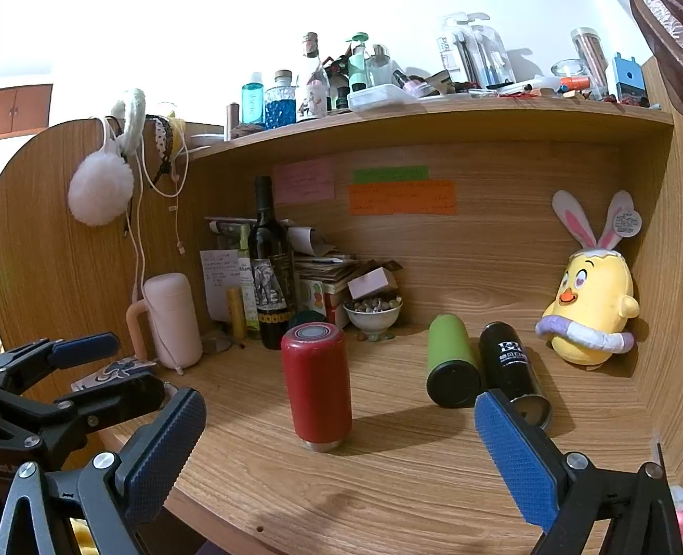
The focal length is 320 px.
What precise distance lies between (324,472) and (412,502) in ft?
0.30

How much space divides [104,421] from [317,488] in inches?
8.51

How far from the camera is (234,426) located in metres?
0.34

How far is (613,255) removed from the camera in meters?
0.34

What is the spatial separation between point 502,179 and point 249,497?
1.912ft

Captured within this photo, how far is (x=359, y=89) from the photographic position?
1.450 feet

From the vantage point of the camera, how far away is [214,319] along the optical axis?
2.092 feet

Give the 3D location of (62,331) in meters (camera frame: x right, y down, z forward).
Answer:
(-0.429, 0.073, 0.348)

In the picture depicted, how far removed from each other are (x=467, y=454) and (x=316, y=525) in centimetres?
16.3

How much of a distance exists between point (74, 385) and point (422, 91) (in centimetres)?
66.0

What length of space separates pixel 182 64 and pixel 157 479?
103.2 cm

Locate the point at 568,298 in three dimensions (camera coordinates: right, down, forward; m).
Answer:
(0.333, 0.024, 0.384)

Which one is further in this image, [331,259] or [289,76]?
[331,259]

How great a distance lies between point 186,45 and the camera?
2.275ft

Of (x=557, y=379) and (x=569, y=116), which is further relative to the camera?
(x=557, y=379)

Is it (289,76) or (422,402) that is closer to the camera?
(422,402)

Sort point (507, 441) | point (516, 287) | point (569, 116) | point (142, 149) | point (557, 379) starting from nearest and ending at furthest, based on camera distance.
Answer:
point (507, 441)
point (569, 116)
point (557, 379)
point (142, 149)
point (516, 287)

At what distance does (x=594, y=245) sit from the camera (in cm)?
39.7

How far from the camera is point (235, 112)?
1.586ft

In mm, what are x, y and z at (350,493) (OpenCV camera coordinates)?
(9, 191, 238)

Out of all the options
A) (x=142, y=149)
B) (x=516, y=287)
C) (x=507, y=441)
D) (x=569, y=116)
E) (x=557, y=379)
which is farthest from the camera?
(x=516, y=287)

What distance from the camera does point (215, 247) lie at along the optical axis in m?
0.64

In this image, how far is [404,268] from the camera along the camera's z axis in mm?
617
